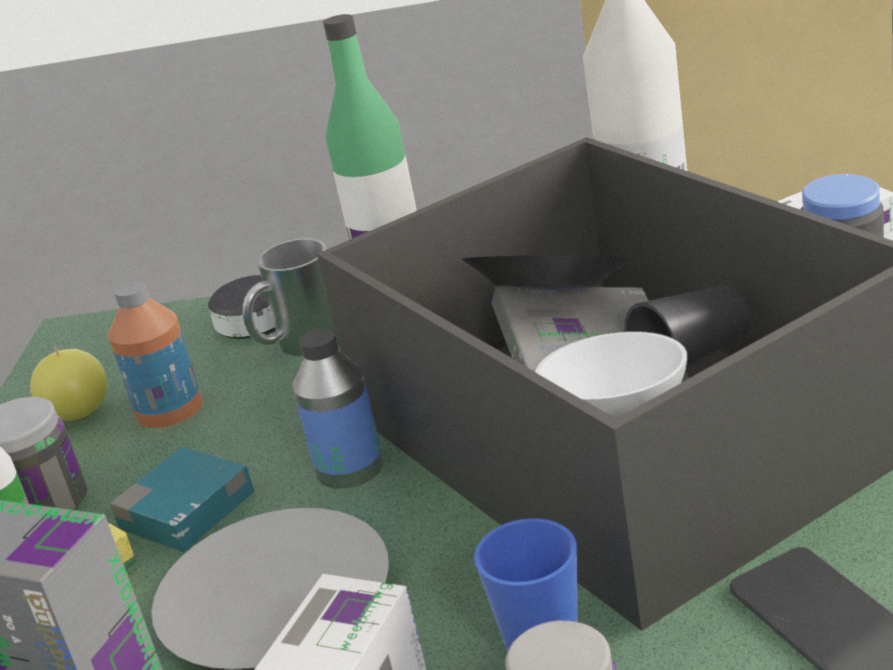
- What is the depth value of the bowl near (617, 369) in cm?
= 110.1
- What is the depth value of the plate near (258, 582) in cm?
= 105.1
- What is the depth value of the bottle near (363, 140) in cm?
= 133.4
